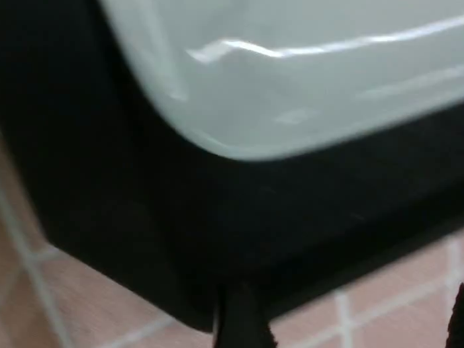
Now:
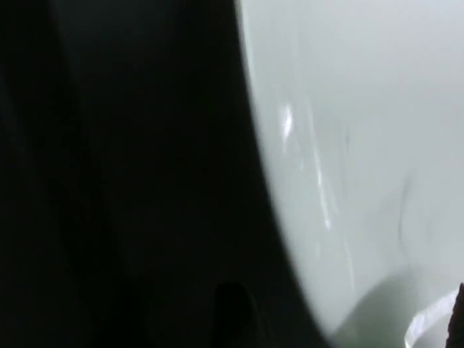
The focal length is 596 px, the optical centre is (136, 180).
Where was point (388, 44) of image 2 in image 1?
out of view
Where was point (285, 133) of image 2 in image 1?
out of view
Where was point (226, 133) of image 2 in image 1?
out of view
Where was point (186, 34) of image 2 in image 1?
out of view
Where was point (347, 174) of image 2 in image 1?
out of view
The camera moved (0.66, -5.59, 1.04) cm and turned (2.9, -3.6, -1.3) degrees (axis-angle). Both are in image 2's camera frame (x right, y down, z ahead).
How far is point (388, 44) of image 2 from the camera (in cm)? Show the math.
In image 1: out of view, so can't triangulate
Depth by eye ≈ 12.5 cm
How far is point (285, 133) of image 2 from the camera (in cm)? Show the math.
In image 1: out of view, so can't triangulate
Depth by eye ≈ 12.9 cm
